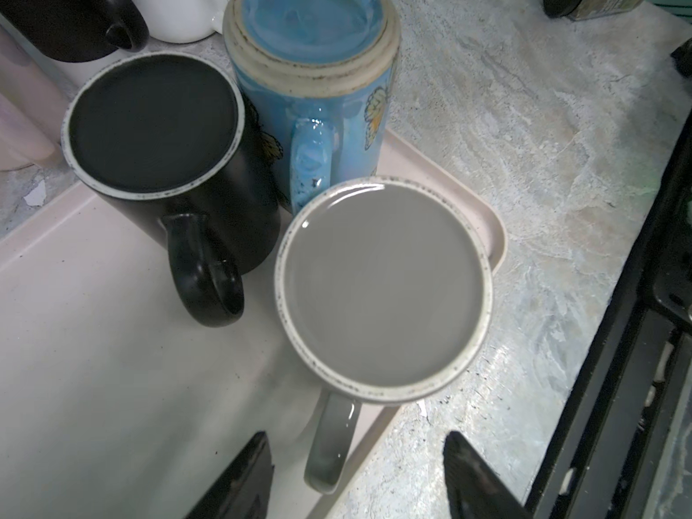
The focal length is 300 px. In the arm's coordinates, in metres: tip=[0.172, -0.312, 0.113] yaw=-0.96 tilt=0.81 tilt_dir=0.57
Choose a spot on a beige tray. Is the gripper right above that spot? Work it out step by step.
Beige tray: pixel (73, 369)
Where the gripper would land: (348, 414)
Error right in the image ~ -0.178 m
Error up in the image ~ 0.025 m
Image right, in the arm's axes = (cos(yaw), sin(yaw)) = (cos(-0.96), sin(-0.96)) = (0.574, -0.819)
Image up, in the arm's axes = (-sin(yaw), cos(yaw)) = (0.819, 0.574)
Move = error right * image right + error up * image up = -0.178 * (0.574, -0.819) + 0.025 * (0.819, 0.574) = (-0.082, 0.160) m
Target = tip + move = (0.172, -0.312) + (-0.082, 0.160) = (0.090, -0.152) m
Length of the move = sqrt((-0.082)**2 + 0.160**2) = 0.180 m
Lined up (within 0.02 m)? 0.180 >= 0.02, so no
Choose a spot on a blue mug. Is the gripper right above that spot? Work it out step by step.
Blue mug: pixel (308, 74)
Where the gripper would land: (348, 414)
Error right in the image ~ -0.021 m
Error up in the image ~ 0.137 m
Image right, in the arm's axes = (cos(yaw), sin(yaw)) = (cos(-0.96), sin(-0.96)) = (0.574, -0.819)
Image up, in the arm's axes = (-sin(yaw), cos(yaw)) = (0.819, 0.574)
Move = error right * image right + error up * image up = -0.021 * (0.574, -0.819) + 0.137 * (0.819, 0.574) = (0.100, 0.096) m
Target = tip + move = (0.172, -0.312) + (0.100, 0.096) = (0.272, -0.216) m
Length of the move = sqrt(0.100**2 + 0.096**2) = 0.139 m
Lined up (within 0.02 m)? 0.139 >= 0.02, so no
